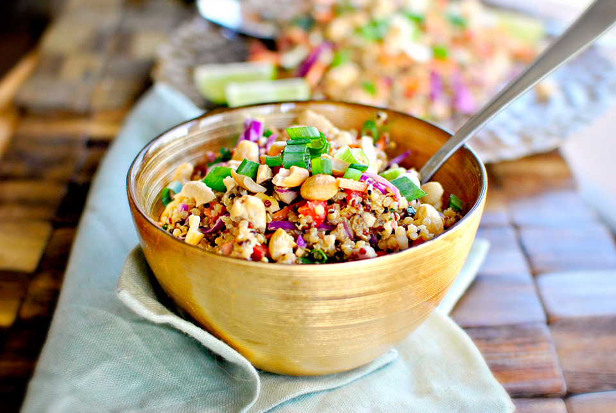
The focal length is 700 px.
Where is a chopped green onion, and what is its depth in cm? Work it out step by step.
Location: (408, 188)
Endpoints: (394, 179), (421, 196)
Size in pixels = √((421 - 394)² + (196 - 179)²) = 32 px
Real size ≈ 1.2 cm
Depth = focal length × real size / size in pixels = 700 × 1.2 / 32 = 26.2 cm
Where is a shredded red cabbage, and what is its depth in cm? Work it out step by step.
Location: (381, 182)
Endpoints: (362, 173), (402, 196)
Size in pixels = √((402 - 362)² + (196 - 173)²) = 46 px
Real size ≈ 1.7 cm
Depth = focal length × real size / size in pixels = 700 × 1.7 / 46 = 25.9 cm
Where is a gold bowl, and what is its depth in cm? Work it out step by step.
Location: (304, 294)
Endpoints: (140, 237), (458, 271)
Size in pixels = √((458 - 140)² + (271 - 237)²) = 320 px
Real size ≈ 11.3 cm
Depth = focal length × real size / size in pixels = 700 × 11.3 / 320 = 24.7 cm
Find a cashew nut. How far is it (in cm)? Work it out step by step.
Location: (197, 192)
Endpoints: (181, 188), (215, 196)
Size in pixels = √((215 - 181)² + (196 - 188)²) = 35 px
Real size ≈ 1.3 cm
Depth = focal length × real size / size in pixels = 700 × 1.3 / 35 = 26.0 cm
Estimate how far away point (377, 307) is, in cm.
23.9
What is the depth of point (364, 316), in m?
0.24
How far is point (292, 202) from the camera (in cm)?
26.2
